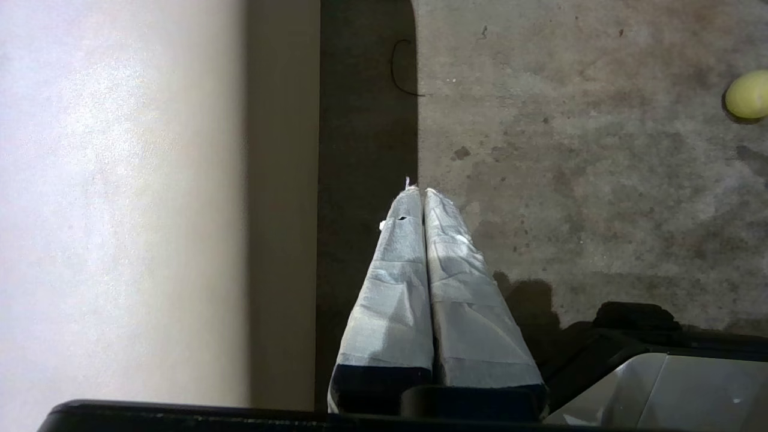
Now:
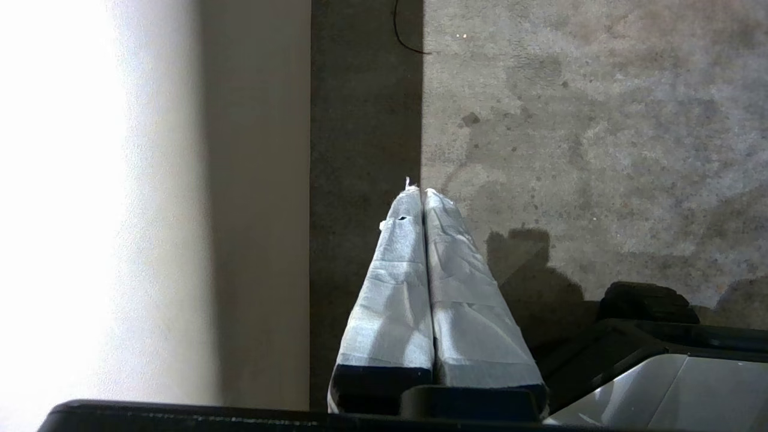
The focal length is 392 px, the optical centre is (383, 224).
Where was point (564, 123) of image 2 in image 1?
[547, 155]
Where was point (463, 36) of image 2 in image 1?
[453, 80]
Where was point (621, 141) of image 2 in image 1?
[600, 170]
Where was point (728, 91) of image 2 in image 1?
[691, 125]
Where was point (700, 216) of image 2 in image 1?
[679, 238]
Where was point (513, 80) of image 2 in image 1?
[499, 117]
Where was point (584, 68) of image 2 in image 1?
[562, 107]
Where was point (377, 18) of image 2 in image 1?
[376, 66]
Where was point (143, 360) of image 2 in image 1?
[190, 318]
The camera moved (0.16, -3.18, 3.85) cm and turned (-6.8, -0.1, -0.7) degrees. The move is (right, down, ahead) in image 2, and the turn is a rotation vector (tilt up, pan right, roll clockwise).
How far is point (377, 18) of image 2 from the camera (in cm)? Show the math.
Match in image 1: (376, 66)
Lens distortion: small
Corrected for the turn = (376, 66) rotated by (6.8, 0.1, 0.7) degrees = (379, 9)
Disparity in y = 9 - 18 = -9 px, too small to triangulate
Depth by eye: about 53.6 cm
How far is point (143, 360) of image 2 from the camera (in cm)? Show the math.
Match in image 1: (190, 318)
Lens distortion: small
Corrected for the turn = (190, 318) rotated by (6.8, 0.1, 0.7) degrees = (194, 268)
Disparity in y = 268 - 360 = -92 px
Pixels from centre = 268 - 224 = 44 px
Depth = (focal length * move down - pixels from centre * move ahead) / disparity = (392 * (-3.18) - 44 * 3.85) / (-92) = (-1246.56 - 169.4) / (-92) = -1415.96 / (-92) = 15.4 cm
